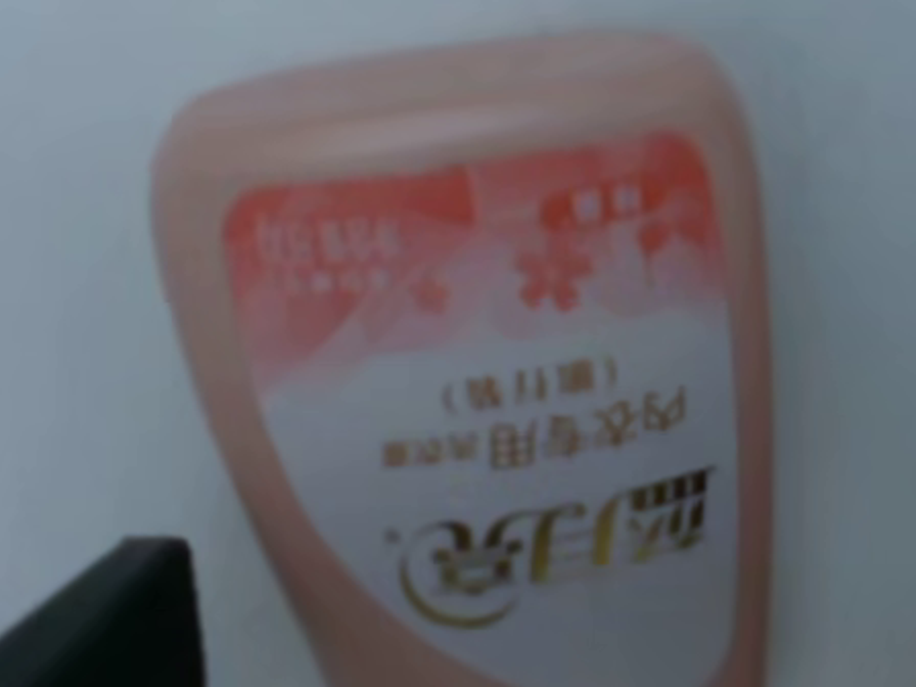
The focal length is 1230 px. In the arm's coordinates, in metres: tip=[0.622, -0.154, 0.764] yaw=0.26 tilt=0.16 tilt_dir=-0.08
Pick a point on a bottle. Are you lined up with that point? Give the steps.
Bottle: at (467, 270)
Where the gripper would land: (547, 382)
Gap right in the image ≈ -0.012 m
Gap up in the image ≈ 0.032 m
Image right, in the arm's axes = (cos(yaw), sin(yaw)) = (cos(0.26), sin(0.26)) = (0.966, 0.257)
Image up, in the arm's axes = (-sin(yaw), cos(yaw)) = (-0.257, 0.966)
Move = gap right · image right + gap up · image up = -0.012 · (0.966, 0.257) + 0.032 · (-0.257, 0.966) = (-0.020, 0.028) m
Target = tip + move = (0.622, -0.154) + (-0.020, 0.028) = (0.602, -0.126) m
Length of the move = √((-0.020)² + 0.028²) = 0.034 m
Lined up (within 0.02 m)? 0.034 ≥ 0.02, so no
